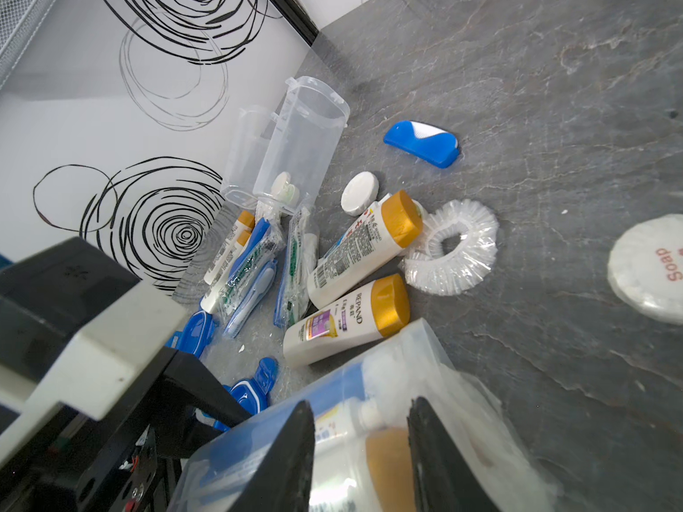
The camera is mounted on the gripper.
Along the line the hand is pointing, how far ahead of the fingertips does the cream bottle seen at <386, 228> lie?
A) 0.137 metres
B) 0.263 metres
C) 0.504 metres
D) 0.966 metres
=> A
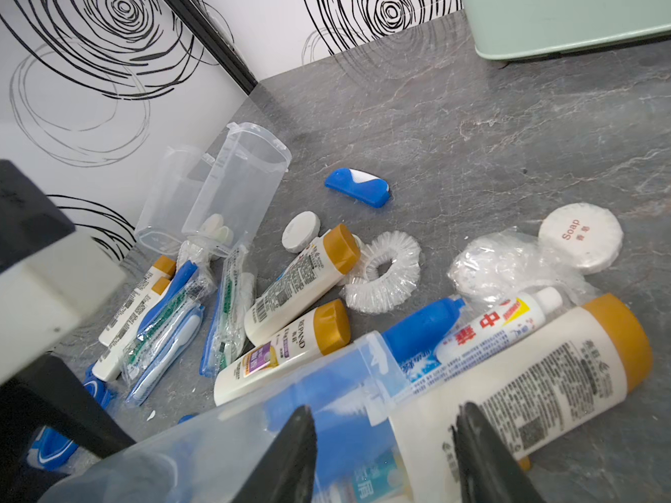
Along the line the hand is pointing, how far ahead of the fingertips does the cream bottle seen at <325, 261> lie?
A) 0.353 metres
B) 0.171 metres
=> B
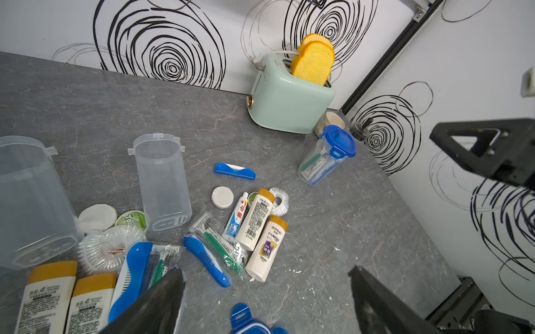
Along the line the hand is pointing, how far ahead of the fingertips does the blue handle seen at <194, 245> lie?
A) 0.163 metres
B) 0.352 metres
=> A
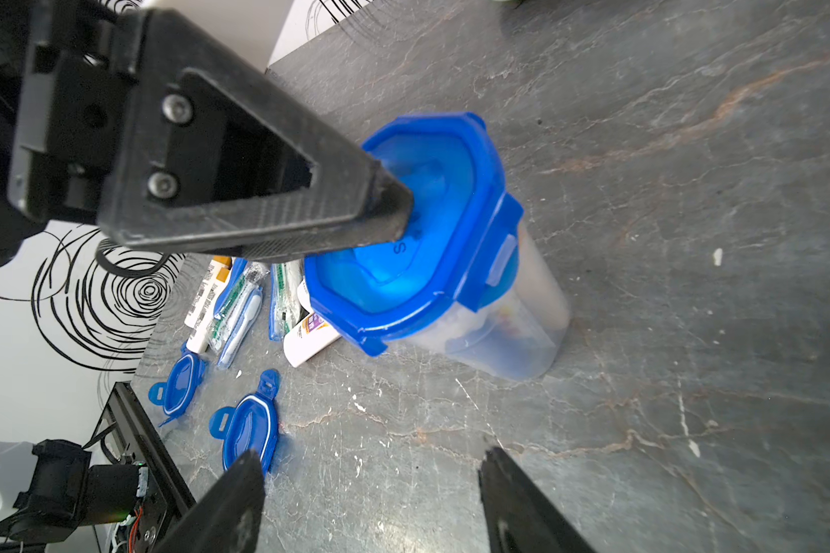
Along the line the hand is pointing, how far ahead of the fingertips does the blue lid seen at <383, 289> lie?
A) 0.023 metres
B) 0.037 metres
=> B
